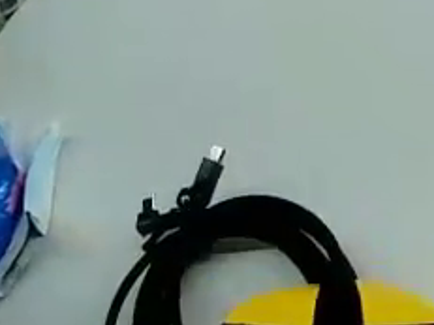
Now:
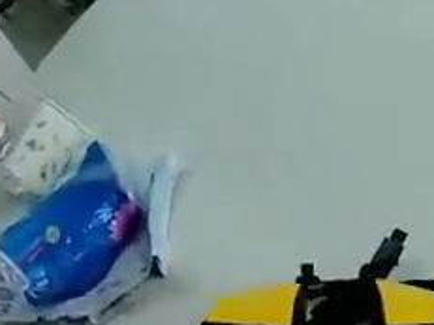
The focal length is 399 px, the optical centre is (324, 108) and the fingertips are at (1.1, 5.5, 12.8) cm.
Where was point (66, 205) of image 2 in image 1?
out of view
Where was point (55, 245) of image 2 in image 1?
out of view
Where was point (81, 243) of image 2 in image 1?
out of view
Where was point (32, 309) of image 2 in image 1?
out of view
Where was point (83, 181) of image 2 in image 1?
out of view
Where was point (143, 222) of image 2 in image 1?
[24, 185]
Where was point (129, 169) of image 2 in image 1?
[24, 145]
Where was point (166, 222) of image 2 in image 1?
[50, 184]
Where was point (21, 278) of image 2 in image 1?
out of view
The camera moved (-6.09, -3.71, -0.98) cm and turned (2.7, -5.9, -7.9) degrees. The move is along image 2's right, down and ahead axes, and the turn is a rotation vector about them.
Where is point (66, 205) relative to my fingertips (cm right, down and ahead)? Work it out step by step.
In image 1: out of view, so can't triangulate
Estimated depth ≈ 24.7 cm
Right of the camera ≈ -19.4 cm
Down from the camera ≈ 7.4 cm
From the fingertips = (right, down, depth) - fingertips = (-19.4, 7.4, 24.7) - (1.1, 5.5, 12.8) = (-20.5, 1.9, 11.9) cm
Between the fingers? no
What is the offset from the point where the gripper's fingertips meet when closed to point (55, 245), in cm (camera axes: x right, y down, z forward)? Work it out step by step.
In image 1: out of view, so can't triangulate
Estimated depth ≈ 23.3 cm
Right of the camera ≈ -20.0 cm
Down from the camera ≈ 10.2 cm
From the fingertips = (right, down, depth) - fingertips = (-20.0, 10.2, 23.3) - (1.1, 5.5, 12.8) = (-21.1, 4.7, 10.5) cm
Between the fingers? no
